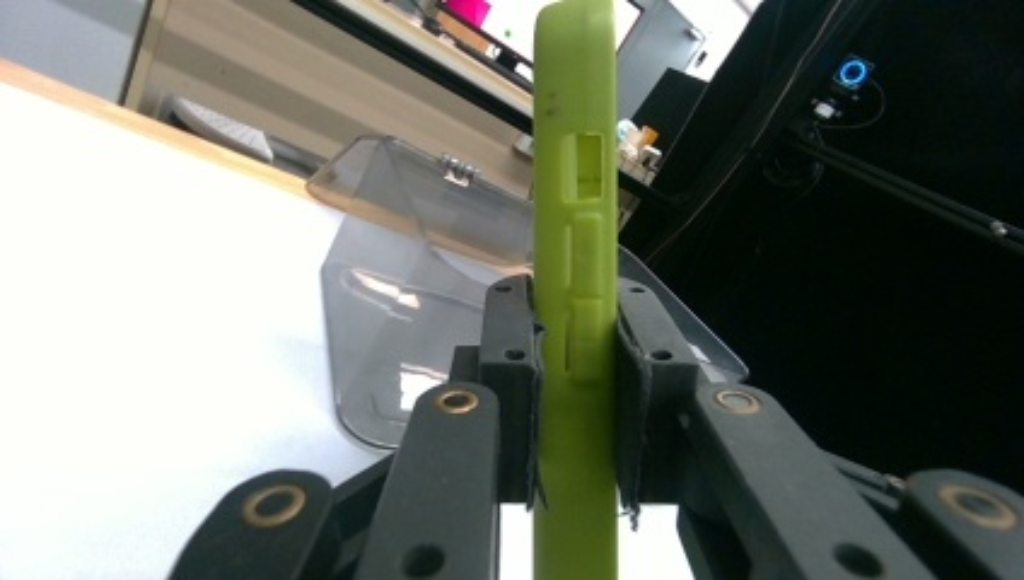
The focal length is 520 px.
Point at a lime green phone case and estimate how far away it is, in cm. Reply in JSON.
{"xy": [573, 42], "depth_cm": 9.1}
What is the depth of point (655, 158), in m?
1.805
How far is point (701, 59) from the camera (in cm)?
520.4
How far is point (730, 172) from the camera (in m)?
1.431
